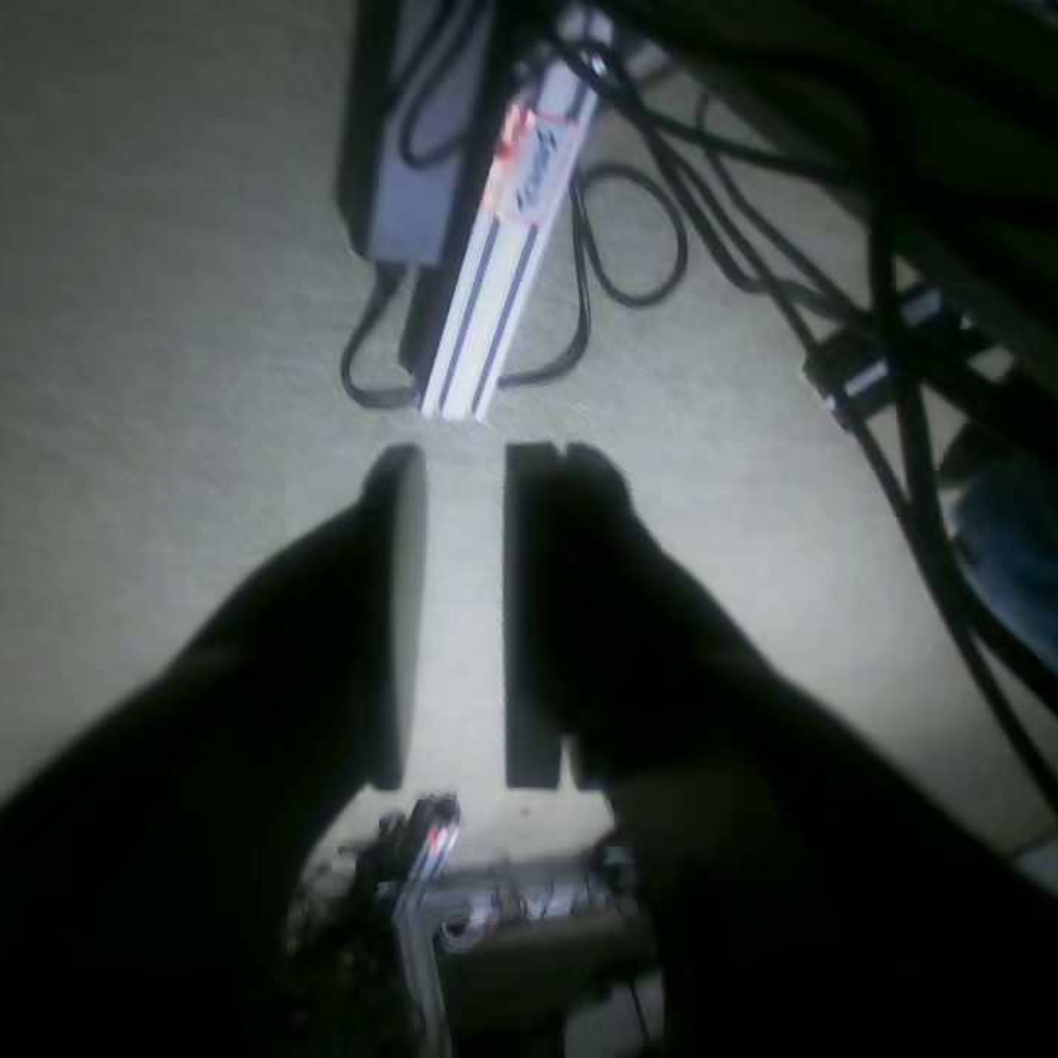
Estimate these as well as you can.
Prompt: Would you mind estimating how wide the aluminium rail is? Use a full sentence.
Response: From the image, the width of the aluminium rail is estimated at 5.4 cm.

Prompt: What's the real length of the aluminium rail, longest dimension? Use a full sentence.
Response: Along its longest axis, the aluminium rail measures 27.5 cm.

Prompt: From where this photo was taken, how far away is the aluminium rail? Use a full sentence.
Response: From the look of it, the aluminium rail is 57.5 cm from the camera.

